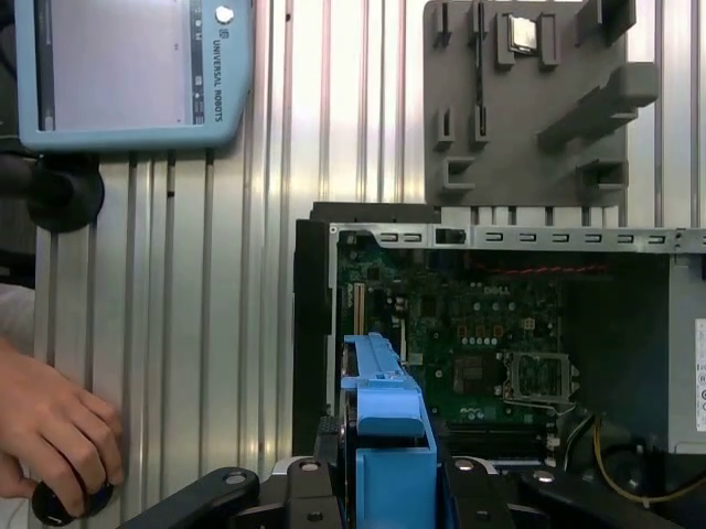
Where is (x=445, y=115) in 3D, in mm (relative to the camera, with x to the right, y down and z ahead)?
(96, -156, 440)

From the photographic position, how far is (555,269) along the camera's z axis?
11.54 inches

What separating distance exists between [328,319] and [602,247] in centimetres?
18.6

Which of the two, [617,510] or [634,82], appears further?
[634,82]

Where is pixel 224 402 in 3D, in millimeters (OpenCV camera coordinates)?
(-130, 138, 450)

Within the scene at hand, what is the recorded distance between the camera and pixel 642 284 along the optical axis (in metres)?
0.328

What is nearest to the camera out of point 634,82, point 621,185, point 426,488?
point 426,488

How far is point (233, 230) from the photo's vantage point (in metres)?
0.456

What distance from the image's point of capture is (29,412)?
0.384 metres

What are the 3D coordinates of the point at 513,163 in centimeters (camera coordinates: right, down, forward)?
(17.0, -11.0, 45.4)

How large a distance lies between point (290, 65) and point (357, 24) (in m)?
0.084

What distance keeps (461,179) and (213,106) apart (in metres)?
0.256

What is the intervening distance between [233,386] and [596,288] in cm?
36.2

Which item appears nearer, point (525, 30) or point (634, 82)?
point (634, 82)

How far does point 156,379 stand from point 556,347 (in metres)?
0.408

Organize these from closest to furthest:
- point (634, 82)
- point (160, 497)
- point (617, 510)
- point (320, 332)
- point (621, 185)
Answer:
point (617, 510) < point (320, 332) < point (634, 82) < point (621, 185) < point (160, 497)

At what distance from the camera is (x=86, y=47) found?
427 mm

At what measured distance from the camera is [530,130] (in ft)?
1.491

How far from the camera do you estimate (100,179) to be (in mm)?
451

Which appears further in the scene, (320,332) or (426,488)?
(320,332)

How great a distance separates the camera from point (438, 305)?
1.439ft

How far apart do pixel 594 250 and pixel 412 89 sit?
268 millimetres

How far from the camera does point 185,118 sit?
0.427 m
